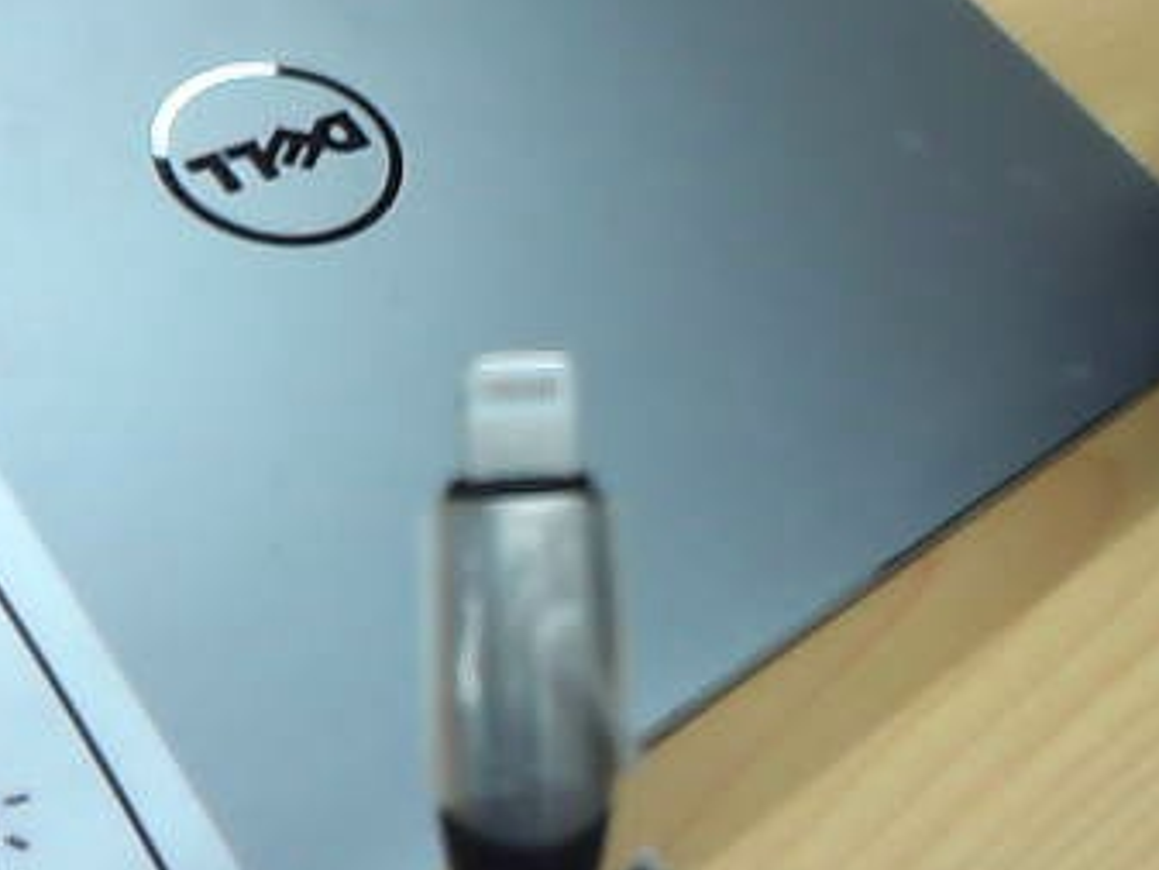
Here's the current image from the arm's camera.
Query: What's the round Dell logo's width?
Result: 4 cm
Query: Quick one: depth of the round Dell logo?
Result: 26 cm
